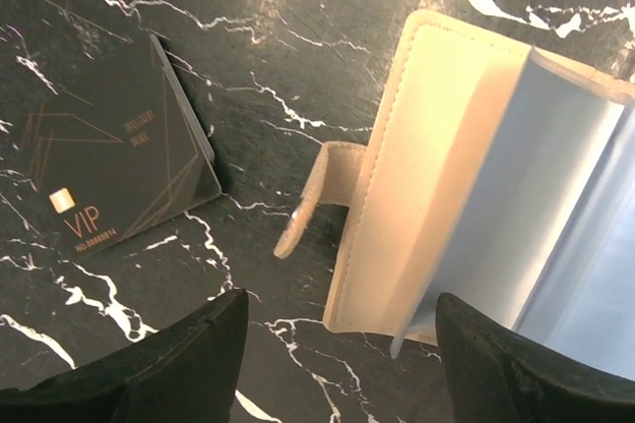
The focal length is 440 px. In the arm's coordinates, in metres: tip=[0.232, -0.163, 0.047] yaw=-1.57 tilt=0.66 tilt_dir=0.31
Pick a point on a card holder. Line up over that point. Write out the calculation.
Card holder: at (399, 178)
Where the gripper would land: (346, 289)
Gap right in the picture ~ 0.018 m
Gap up in the picture ~ 0.040 m
Picture right, in the arm's axes = (cos(yaw), sin(yaw)) = (cos(-1.57), sin(-1.57)) = (0.001, -1.000)
Picture up, in the arm's axes = (-sin(yaw), cos(yaw)) = (1.000, 0.001)
Move = gap right * picture right + gap up * picture up = 0.018 * (0.001, -1.000) + 0.040 * (1.000, 0.001) = (0.040, -0.018) m
Goal = tip + move = (0.232, -0.163) + (0.040, -0.018) = (0.272, -0.181) m
Distance to move = sqrt(0.040**2 + (-0.018)**2) = 0.044 m
Lined up before the move (within 0.02 m)? 0.044 >= 0.02, so no
